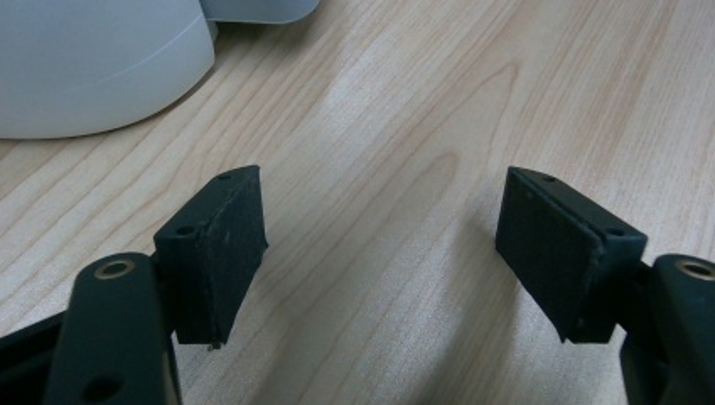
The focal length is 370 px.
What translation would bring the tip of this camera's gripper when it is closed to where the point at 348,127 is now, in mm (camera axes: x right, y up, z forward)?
(-8, 20, 14)

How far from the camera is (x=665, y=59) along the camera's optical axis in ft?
0.450

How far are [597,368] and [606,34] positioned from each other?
0.125 metres

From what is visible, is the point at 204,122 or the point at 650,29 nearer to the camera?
the point at 204,122

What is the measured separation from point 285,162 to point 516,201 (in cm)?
6.9

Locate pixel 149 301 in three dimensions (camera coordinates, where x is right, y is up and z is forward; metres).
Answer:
(-0.033, -0.016, 0.058)

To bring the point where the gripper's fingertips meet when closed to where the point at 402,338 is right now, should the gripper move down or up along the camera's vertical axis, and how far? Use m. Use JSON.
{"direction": "down", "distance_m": 0.040}

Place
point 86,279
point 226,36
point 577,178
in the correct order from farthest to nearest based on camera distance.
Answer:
point 226,36 > point 577,178 > point 86,279

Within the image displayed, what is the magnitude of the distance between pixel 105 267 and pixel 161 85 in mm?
69

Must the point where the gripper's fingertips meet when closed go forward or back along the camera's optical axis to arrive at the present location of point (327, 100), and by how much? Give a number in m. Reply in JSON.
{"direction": "forward", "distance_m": 0.019}

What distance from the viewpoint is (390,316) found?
9.6cm

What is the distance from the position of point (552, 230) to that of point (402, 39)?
10.0 cm

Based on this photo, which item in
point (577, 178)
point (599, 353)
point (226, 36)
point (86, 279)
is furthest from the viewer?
point (226, 36)

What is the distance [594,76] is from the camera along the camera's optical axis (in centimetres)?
13.3

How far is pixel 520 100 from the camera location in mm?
128

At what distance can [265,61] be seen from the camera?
0.440ft

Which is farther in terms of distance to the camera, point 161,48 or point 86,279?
point 161,48

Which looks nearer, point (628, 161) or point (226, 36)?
point (628, 161)

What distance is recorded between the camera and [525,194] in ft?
0.255

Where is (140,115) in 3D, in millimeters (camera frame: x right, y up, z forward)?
(-70, 28, 117)

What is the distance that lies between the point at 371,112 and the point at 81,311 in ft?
0.316

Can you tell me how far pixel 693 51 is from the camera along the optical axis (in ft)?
0.455

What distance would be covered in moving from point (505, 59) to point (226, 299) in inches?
4.94

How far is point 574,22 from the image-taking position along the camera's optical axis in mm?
145

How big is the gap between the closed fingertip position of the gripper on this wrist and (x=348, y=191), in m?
0.009

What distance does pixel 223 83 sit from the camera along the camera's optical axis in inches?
5.10

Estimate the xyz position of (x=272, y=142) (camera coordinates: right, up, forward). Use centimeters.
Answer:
(-2.8, 2.0, 11.9)
